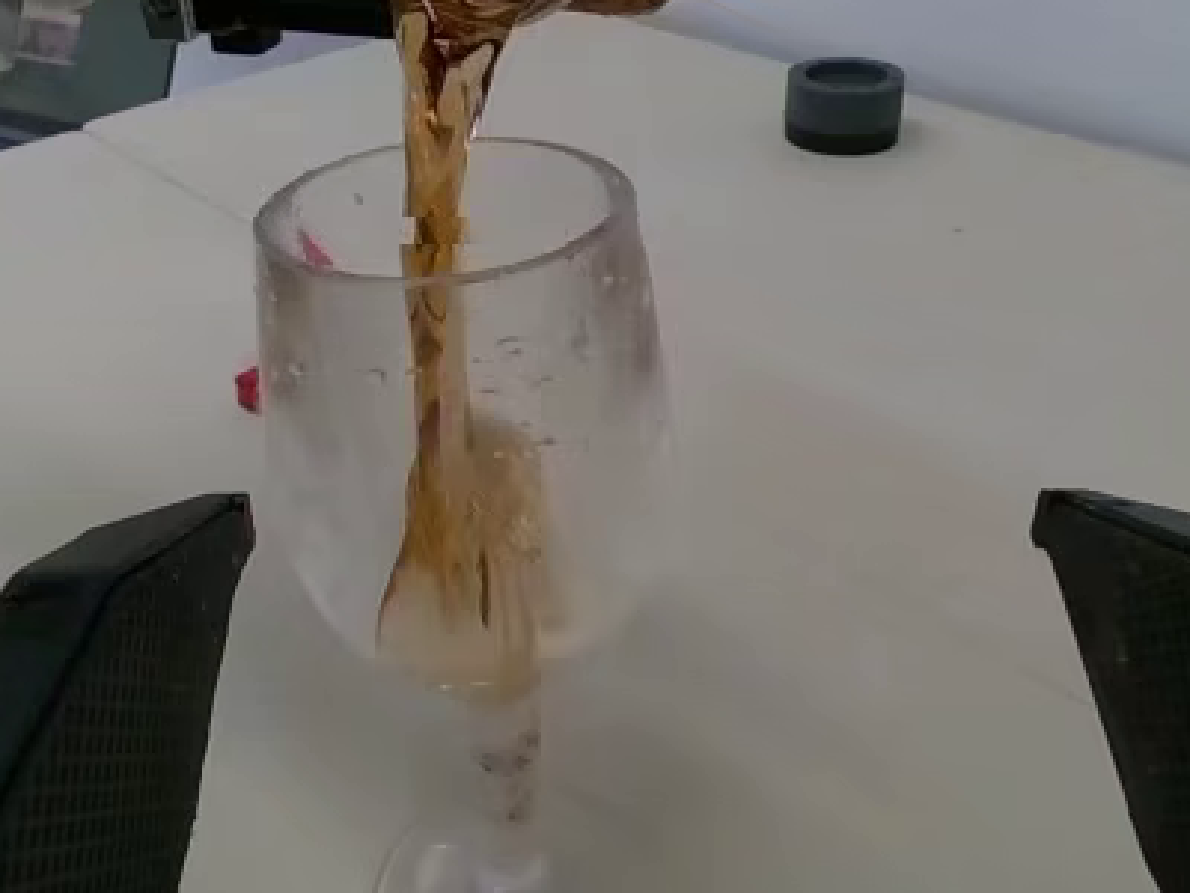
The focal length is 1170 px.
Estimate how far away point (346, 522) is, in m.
0.189
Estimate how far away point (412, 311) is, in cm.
16.5
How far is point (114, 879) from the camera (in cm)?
7.1
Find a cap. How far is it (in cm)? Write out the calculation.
Location: (843, 99)
Edges: (786, 105), (902, 105)
Span in pixels = 902 − 786 = 116 px
Real span ≈ 6.3 cm
Distance = focal length × real span / span in pixels = 1170 × 6.3 / 116 = 63.5 cm
